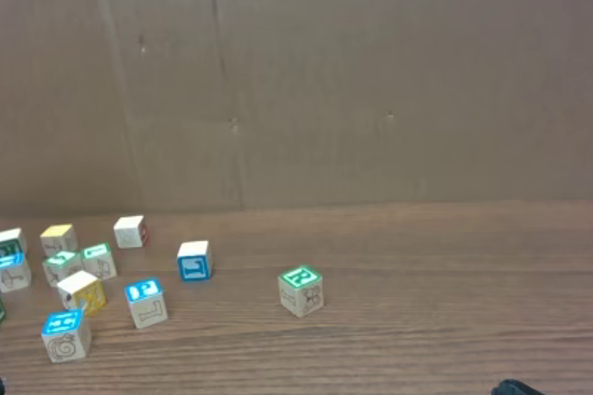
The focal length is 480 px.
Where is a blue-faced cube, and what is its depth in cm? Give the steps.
Pixel: (67, 335)
Edge pixels: (62, 313), (70, 358)
Size in the image = √((70 - 62)² + (358 - 313)²) = 46 px
True size ≈ 3.9 cm
Distance = focal length × true size / size in the image = 480 × 3.9 / 46 = 40.7 cm
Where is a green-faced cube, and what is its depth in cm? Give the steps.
Pixel: (300, 281)
Edge pixels: (291, 269), (312, 311)
Size in the image = √((312 - 291)² + (311 - 269)²) = 47 px
True size ≈ 4.2 cm
Distance = focal length × true size / size in the image = 480 × 4.2 / 47 = 42.9 cm
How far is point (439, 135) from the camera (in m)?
0.566
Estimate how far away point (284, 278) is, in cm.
42.4
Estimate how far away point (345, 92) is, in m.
0.564
